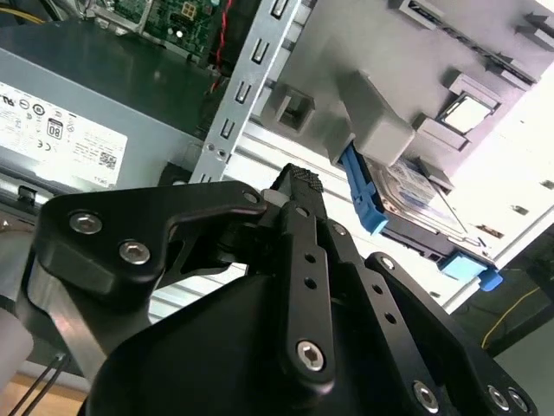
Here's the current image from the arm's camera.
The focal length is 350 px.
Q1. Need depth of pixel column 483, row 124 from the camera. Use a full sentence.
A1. Measured from the camera, pixel column 483, row 124 is 34.4 centimetres away.

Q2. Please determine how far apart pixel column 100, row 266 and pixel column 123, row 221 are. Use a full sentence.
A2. The 3D distance between pixel column 100, row 266 and pixel column 123, row 221 comes to 1.5 centimetres.

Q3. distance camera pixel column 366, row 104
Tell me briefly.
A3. Pixel column 366, row 104 is at a depth of 25.3 centimetres.

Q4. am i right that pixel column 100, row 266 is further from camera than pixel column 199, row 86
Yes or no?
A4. No.

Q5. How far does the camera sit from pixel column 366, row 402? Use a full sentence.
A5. Looking through the camera, pixel column 366, row 402 is about 6.7 centimetres away.

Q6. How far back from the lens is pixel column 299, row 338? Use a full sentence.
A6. By my estimate, pixel column 299, row 338 is 6.5 centimetres from the camera.

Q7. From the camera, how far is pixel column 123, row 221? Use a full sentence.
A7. The picture puts pixel column 123, row 221 at a depth of 7.9 centimetres.

